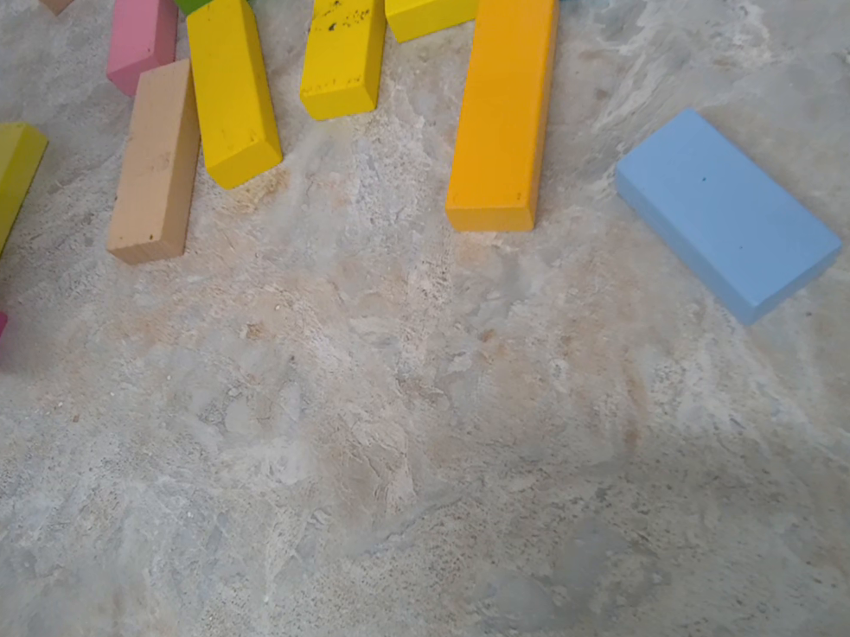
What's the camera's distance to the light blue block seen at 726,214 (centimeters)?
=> 17.0 centimeters
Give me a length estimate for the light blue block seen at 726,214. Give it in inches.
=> 2.4 inches
